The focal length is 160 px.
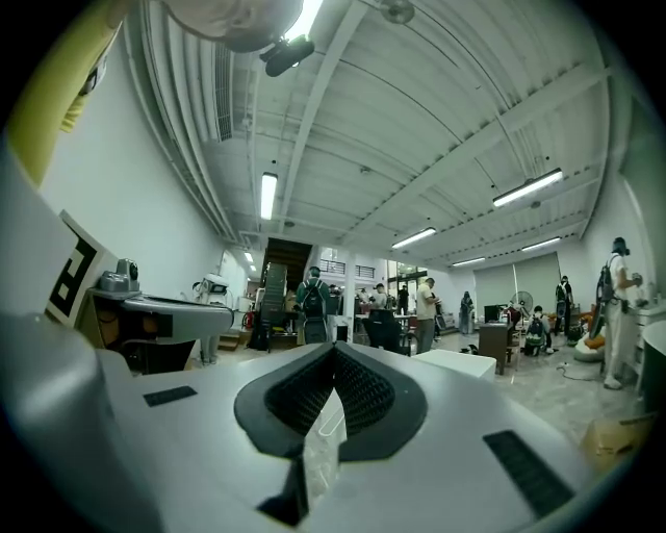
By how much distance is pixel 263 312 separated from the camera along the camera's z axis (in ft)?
11.087

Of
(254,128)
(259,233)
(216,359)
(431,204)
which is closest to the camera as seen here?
(254,128)

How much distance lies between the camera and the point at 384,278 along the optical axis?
530.1 centimetres

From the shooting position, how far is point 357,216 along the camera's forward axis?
315.1 cm

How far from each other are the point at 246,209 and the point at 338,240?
243.7 centimetres

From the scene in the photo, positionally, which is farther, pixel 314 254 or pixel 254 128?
pixel 314 254

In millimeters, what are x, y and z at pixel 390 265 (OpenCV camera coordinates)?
(2011, -40, 5404)

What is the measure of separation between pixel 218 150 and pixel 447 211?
12.929 ft

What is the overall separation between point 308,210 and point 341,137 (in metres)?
1.710

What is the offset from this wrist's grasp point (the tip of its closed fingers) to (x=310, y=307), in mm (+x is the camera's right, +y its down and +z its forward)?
(-315, 504, 2003)

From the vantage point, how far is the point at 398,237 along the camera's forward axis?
3948mm

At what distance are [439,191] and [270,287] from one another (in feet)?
12.991

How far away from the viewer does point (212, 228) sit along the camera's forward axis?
316.0 centimetres

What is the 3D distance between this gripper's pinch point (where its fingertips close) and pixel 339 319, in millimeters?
3499

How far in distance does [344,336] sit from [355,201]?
2814 mm

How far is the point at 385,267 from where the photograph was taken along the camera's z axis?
541.9 centimetres

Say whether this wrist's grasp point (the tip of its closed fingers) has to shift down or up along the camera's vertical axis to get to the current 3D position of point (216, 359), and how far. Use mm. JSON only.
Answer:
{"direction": "down", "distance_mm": 1377}

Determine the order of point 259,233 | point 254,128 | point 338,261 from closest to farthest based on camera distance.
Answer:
point 254,128, point 259,233, point 338,261

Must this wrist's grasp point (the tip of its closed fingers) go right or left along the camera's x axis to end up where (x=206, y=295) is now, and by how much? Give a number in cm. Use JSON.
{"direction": "left", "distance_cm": 198.7}

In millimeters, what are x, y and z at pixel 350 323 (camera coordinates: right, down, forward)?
(369, 1290, 3491)

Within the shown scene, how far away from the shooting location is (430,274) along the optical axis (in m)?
5.380

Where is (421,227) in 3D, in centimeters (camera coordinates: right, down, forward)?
(200.4, -90.5, 326.8)

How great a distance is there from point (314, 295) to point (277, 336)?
5.247ft

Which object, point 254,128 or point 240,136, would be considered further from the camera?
point 240,136

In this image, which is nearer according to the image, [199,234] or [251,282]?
[199,234]

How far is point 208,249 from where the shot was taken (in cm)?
309.9

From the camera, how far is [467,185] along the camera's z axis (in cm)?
183.9
